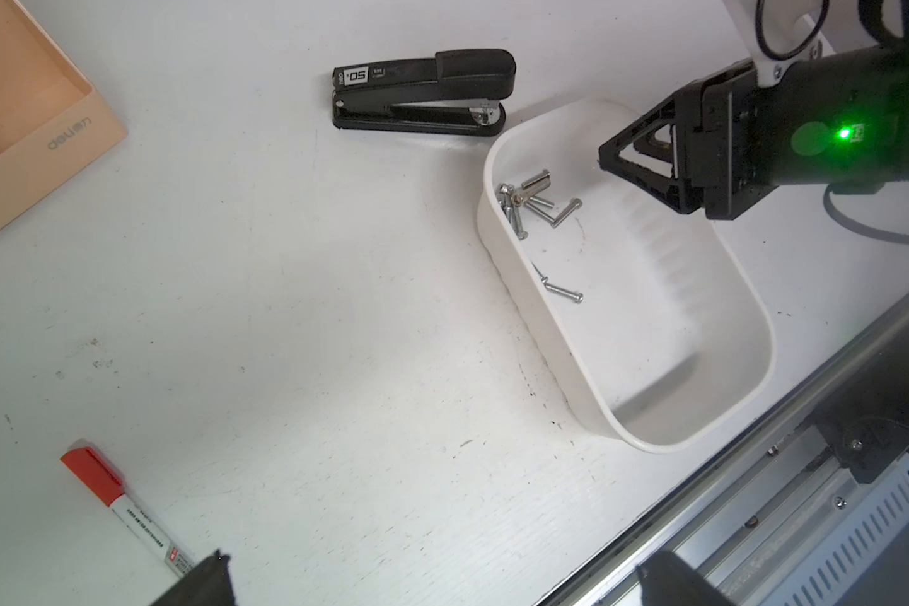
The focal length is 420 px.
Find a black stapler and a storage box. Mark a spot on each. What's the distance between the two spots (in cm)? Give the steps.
Black stapler: pixel (444, 92), depth ≈ 34.6 cm
Storage box: pixel (658, 355), depth ≈ 36.9 cm
Difference in the image plane ≈ 27.5 cm
Depth difference = 36.9 - 34.6 = 2.3 cm
Total distance = √(difference in the image plane² + depth difference²) = √(27.5² + 2.3²) = 27.6 cm
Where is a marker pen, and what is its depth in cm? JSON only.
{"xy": [86, 462], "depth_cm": 27.0}
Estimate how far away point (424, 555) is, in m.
0.30
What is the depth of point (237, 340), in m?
0.31
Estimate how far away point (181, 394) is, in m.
0.29
